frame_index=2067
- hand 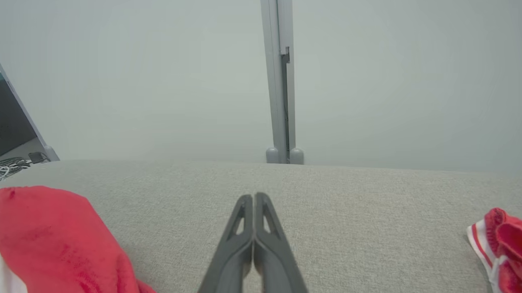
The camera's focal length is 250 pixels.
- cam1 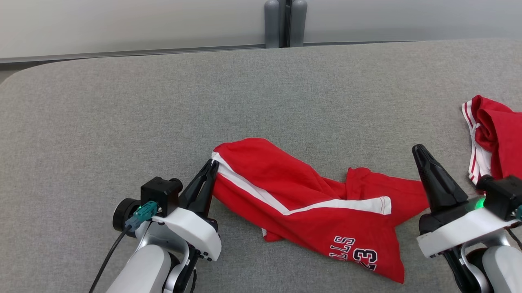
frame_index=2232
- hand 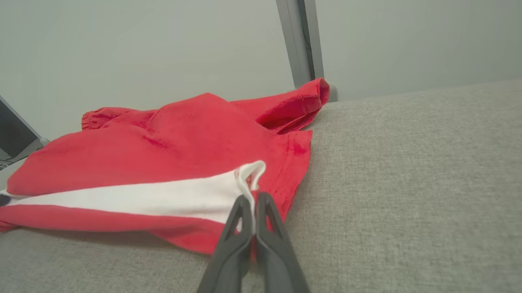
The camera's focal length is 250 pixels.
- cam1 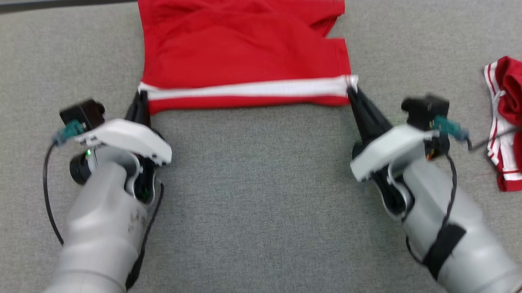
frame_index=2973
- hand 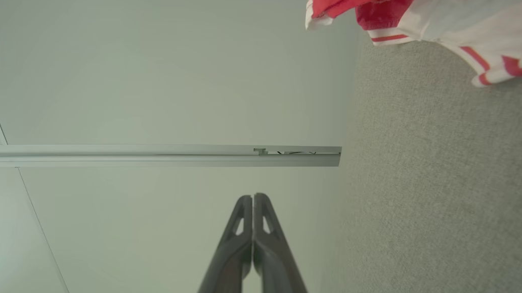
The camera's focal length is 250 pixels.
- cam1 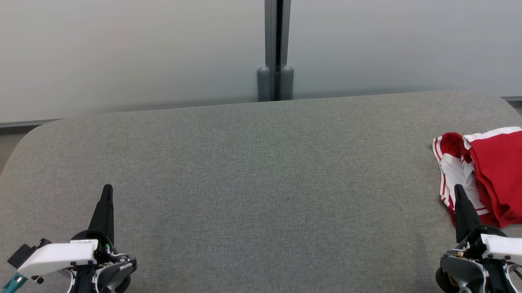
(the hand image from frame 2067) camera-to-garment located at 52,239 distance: 16.8 centimeters
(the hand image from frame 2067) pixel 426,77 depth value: 58.1 centimeters
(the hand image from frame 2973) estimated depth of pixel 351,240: 32.8 centimeters
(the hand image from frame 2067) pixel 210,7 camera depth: 63.2 centimeters
